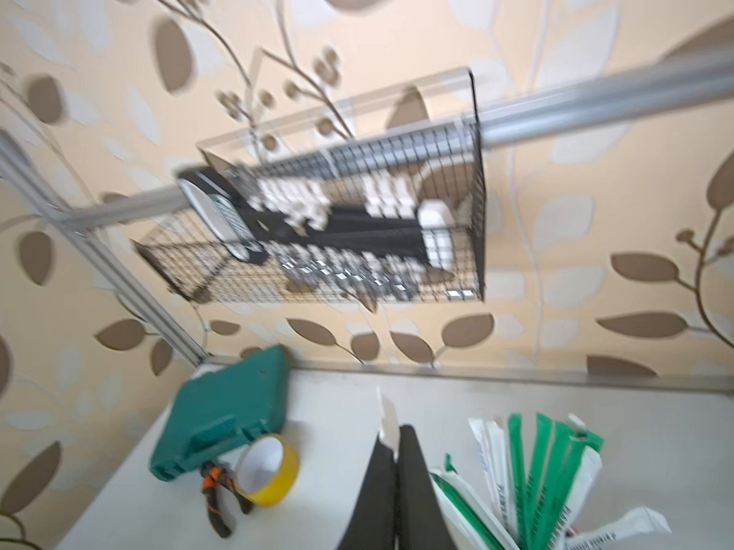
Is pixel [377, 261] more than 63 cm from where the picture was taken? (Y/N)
N
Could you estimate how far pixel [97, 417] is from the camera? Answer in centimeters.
73.4 cm
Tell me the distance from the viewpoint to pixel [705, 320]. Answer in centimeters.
38.8 cm
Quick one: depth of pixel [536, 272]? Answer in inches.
17.4 in
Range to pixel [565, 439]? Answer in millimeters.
253 mm
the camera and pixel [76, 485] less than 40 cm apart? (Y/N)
N
